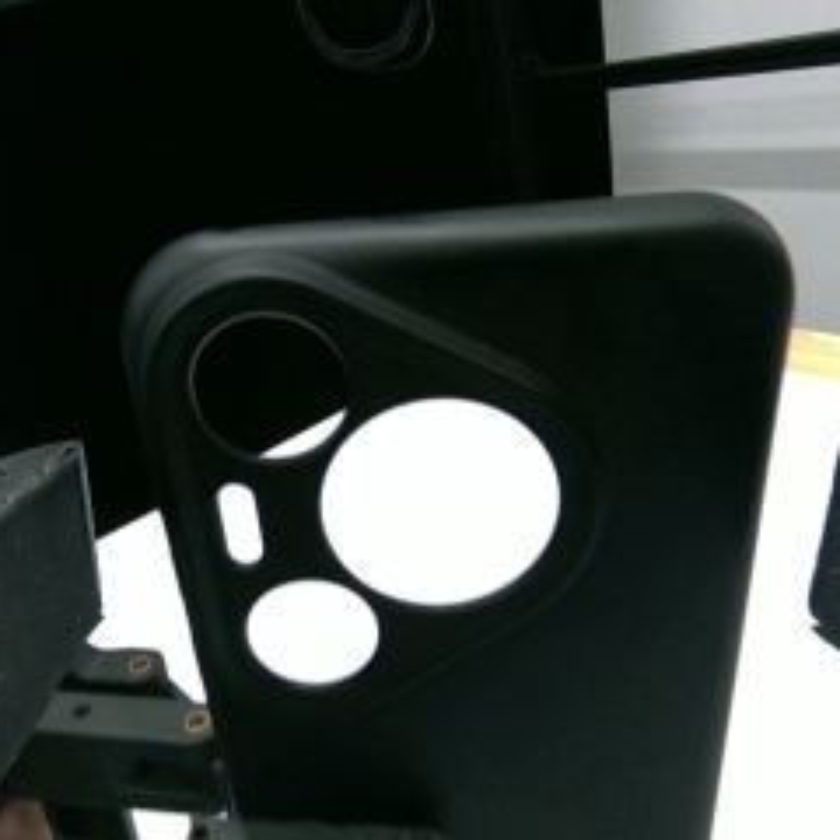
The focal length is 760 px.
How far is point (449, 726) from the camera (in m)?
0.089
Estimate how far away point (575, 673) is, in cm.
8.5
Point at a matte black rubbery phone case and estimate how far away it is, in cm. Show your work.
Pixel: (582, 313)
Edge pixels: (166, 517), (757, 517)
Apparent span = 757 - 166 = 591 px
Physical span ≈ 6.2 cm
Distance = focal length × physical span / apparent span = 760 × 6.2 / 591 = 8.0 cm
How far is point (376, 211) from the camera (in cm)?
151.9
